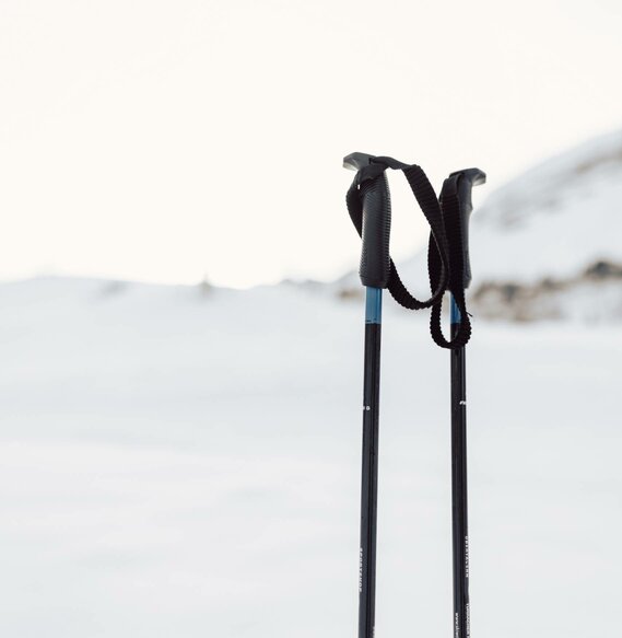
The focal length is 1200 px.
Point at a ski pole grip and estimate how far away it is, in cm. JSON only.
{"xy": [373, 220], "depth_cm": 134.1}
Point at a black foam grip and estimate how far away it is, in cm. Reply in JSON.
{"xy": [466, 211], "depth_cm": 138.2}
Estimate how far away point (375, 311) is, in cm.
137.1
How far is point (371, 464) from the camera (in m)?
1.37
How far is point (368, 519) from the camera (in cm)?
136.5
